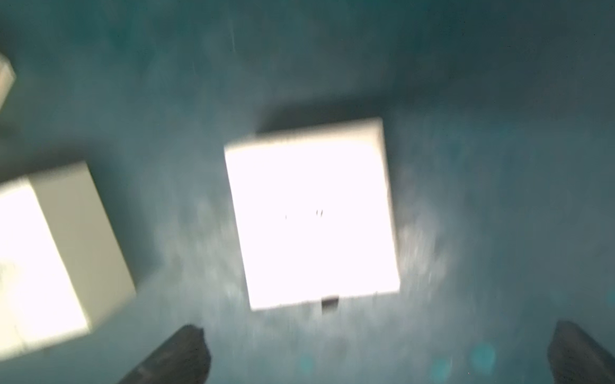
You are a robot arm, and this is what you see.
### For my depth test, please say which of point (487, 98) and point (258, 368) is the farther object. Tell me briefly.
Probably point (258, 368).

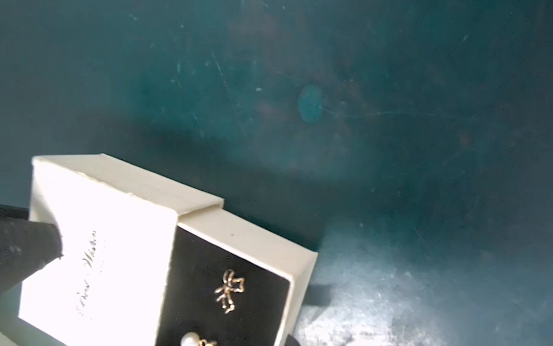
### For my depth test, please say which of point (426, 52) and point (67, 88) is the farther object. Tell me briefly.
Probably point (67, 88).

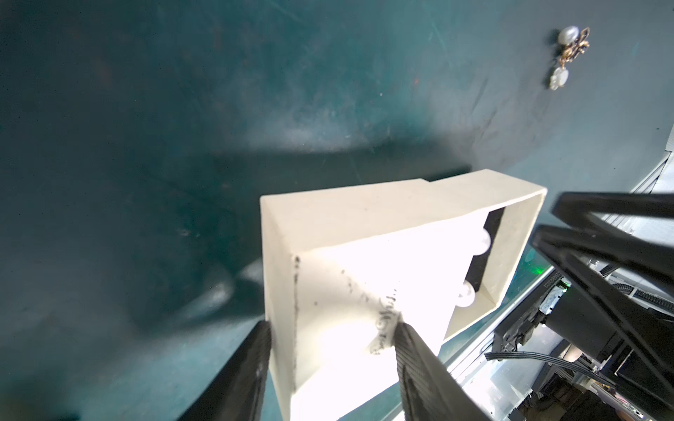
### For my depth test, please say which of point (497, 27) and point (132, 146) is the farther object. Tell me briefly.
Probably point (497, 27).

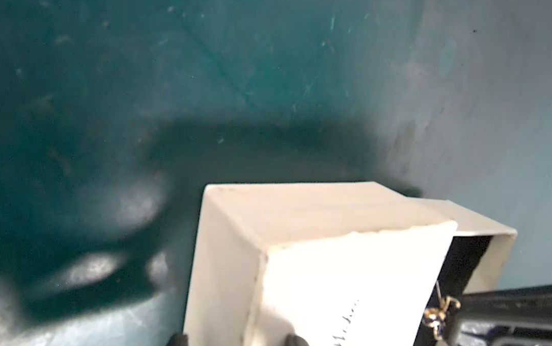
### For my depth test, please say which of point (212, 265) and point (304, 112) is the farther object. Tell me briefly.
Probably point (304, 112).

